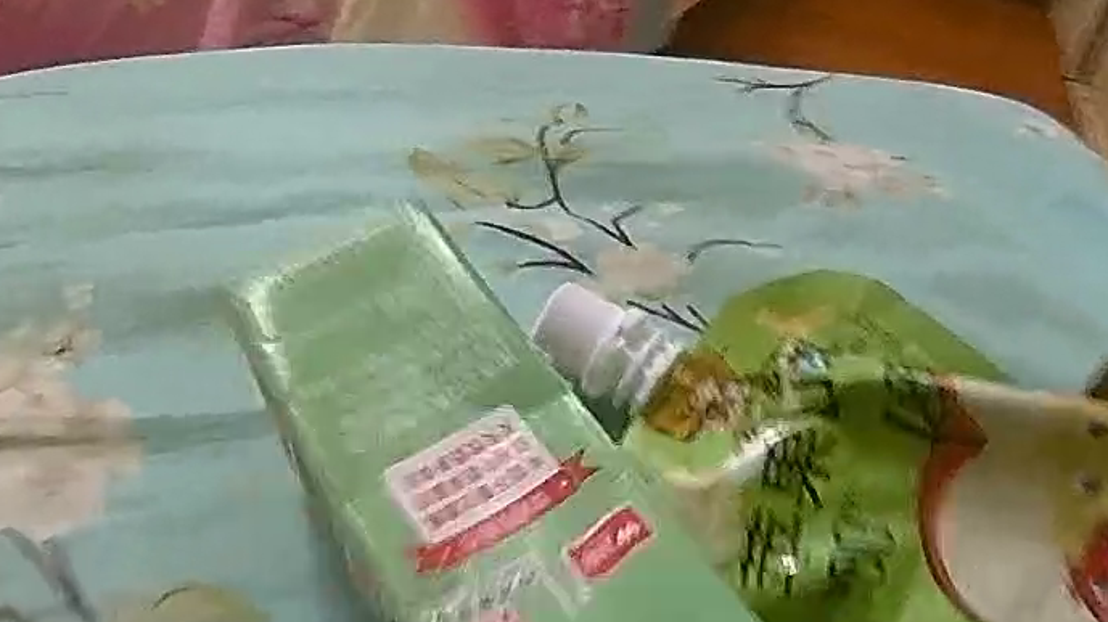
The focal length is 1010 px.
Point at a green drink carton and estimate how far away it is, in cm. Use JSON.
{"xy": [529, 566], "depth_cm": 11.6}
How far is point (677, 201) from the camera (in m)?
0.25
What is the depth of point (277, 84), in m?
0.26
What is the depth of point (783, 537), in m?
0.17
